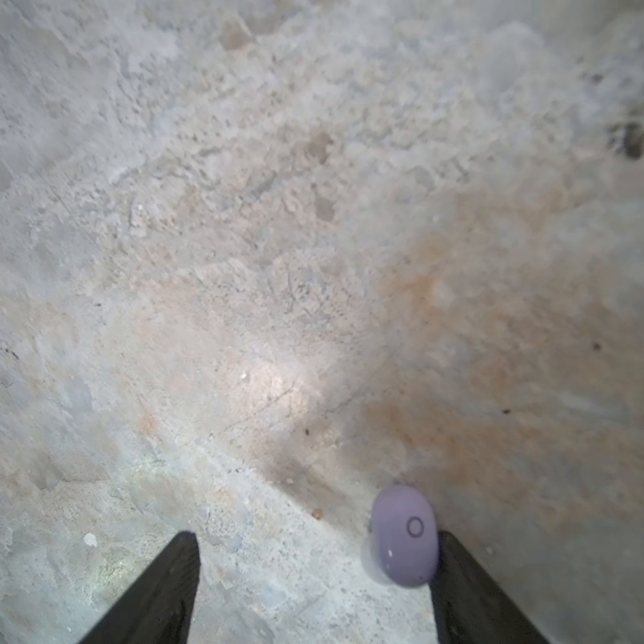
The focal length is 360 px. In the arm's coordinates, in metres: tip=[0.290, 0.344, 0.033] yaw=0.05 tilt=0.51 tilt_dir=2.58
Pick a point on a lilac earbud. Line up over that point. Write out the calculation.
Lilac earbud: at (405, 538)
Where the gripper would land: (324, 517)
Error right in the picture ≈ 0.025 m
Error up in the picture ≈ 0.009 m, ignoring height (the point only appears below the landing spot because of the viewpoint)
Picture right, in the arm's axes = (cos(yaw), sin(yaw)) = (cos(0.05), sin(0.05)) = (0.999, 0.050)
Picture up, in the arm's axes = (-sin(yaw), cos(yaw)) = (-0.050, 0.999)
Move = error right × picture right + error up × picture up = 0.025 × (0.999, 0.050) + 0.009 × (-0.050, 0.999) = (0.025, 0.010) m
Goal = tip + move = (0.290, 0.344) + (0.025, 0.010) = (0.315, 0.354) m
Length of the move = √(0.025² + 0.010²) = 0.027 m
Lined up before moving (within 0.02 m)? 0.027 ≥ 0.02, so no
